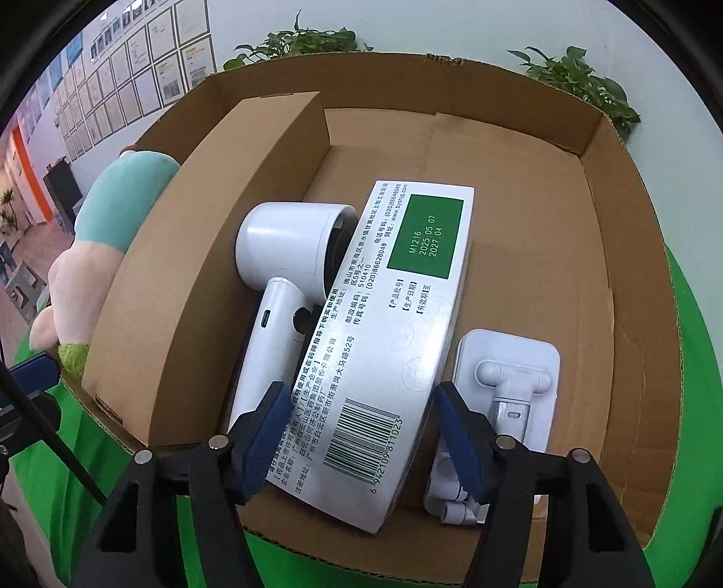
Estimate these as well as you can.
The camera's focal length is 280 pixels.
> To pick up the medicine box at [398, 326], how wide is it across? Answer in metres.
0.063 metres
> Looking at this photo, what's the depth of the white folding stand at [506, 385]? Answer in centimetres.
13.0 centimetres
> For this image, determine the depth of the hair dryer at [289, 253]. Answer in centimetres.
13.8 centimetres
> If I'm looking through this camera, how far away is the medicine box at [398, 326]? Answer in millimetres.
129 millimetres
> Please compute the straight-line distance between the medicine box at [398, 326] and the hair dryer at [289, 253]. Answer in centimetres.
6.5 centimetres
